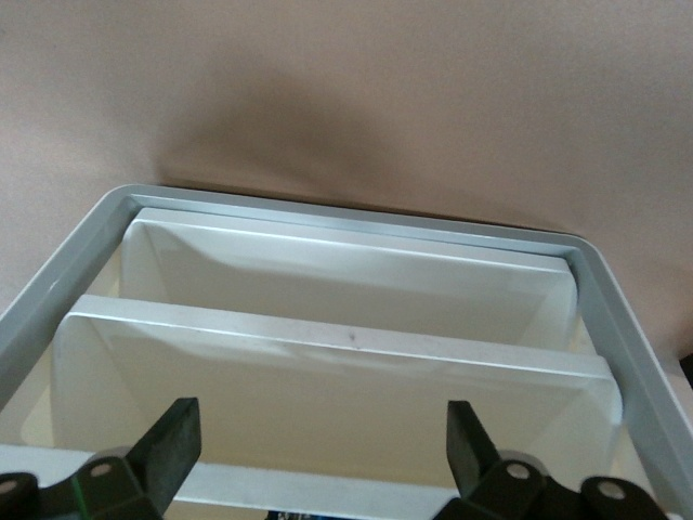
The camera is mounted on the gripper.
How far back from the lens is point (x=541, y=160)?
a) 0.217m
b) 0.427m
a
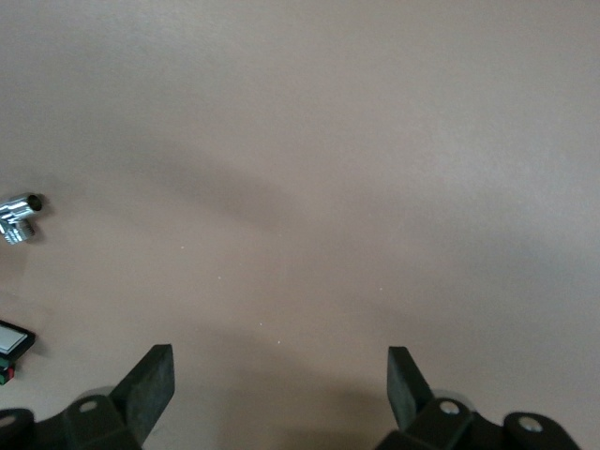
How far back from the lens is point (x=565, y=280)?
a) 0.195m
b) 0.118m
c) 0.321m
c
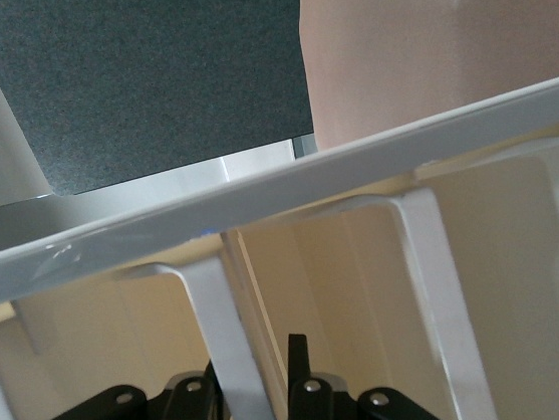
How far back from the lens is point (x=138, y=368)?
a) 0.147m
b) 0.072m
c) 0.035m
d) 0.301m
a
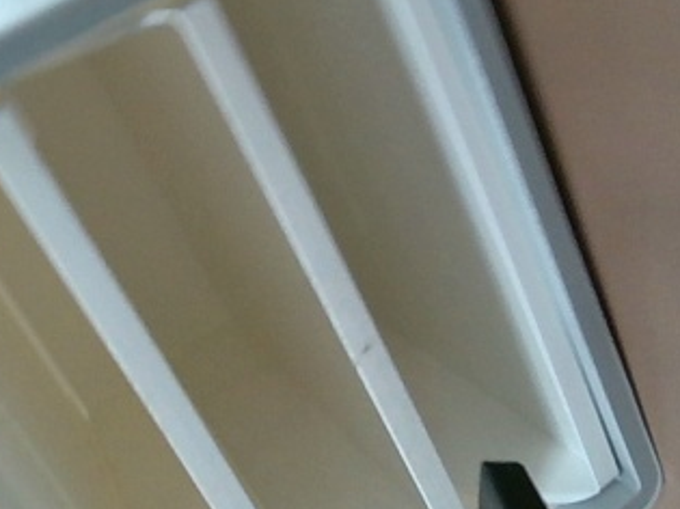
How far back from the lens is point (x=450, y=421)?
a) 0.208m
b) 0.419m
b
